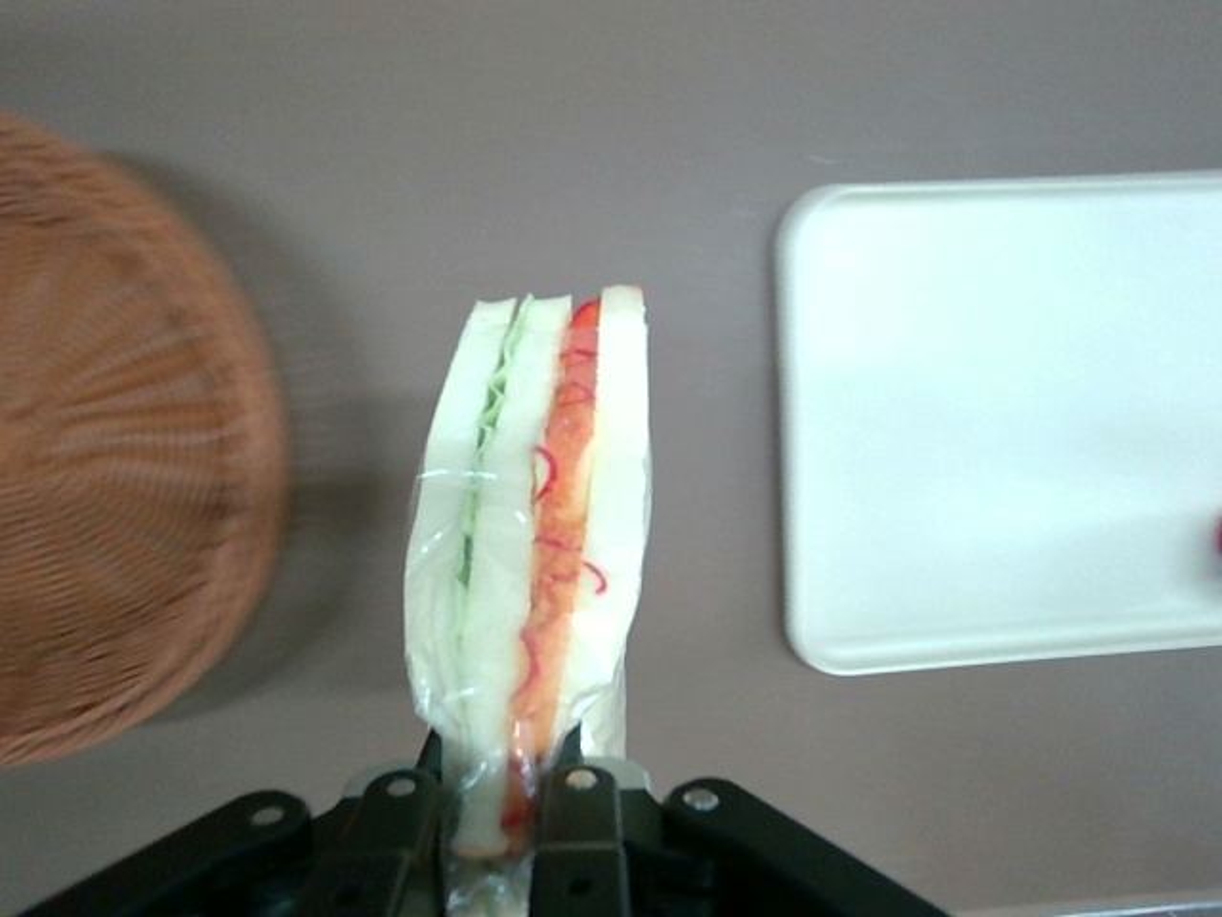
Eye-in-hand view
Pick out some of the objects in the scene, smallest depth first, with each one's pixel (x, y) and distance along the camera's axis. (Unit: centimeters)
brown wicker basket: [144, 438], 36.6 cm
white plastic tray: [1001, 404], 41.0 cm

